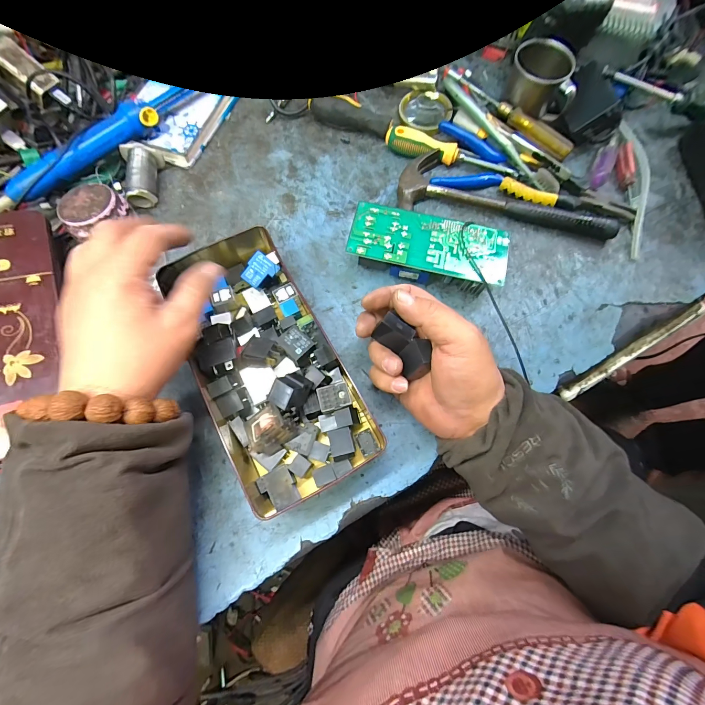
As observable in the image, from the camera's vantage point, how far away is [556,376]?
0.334m

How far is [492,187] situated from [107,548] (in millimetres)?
493

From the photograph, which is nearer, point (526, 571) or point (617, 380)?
point (526, 571)

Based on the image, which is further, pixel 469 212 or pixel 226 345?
pixel 469 212

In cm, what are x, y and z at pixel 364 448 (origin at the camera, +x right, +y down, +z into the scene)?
(1.1, 8.4, 29.1)

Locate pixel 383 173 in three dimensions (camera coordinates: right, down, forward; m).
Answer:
(0.039, -0.224, 0.416)

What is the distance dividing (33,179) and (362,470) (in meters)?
0.454

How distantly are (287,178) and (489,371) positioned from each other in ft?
1.108

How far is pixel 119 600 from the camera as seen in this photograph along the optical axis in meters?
0.200

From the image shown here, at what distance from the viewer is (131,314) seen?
8.47 inches

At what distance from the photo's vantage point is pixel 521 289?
14.43 inches

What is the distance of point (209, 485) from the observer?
0.984 feet

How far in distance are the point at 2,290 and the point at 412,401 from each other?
0.391m

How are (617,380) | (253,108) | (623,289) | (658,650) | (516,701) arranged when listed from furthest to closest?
(617,380) → (253,108) → (623,289) → (658,650) → (516,701)

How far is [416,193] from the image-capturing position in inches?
14.94

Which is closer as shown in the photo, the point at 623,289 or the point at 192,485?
the point at 192,485

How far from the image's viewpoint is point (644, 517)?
0.251m

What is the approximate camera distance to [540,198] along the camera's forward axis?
1.260 ft

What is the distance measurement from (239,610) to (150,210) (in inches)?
40.96

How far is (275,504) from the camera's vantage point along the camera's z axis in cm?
27.4

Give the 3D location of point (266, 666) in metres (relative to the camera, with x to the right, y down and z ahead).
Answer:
(-0.135, 0.493, 0.522)

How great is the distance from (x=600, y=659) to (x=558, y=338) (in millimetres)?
260

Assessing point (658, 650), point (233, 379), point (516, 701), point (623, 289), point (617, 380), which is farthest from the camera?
point (617, 380)
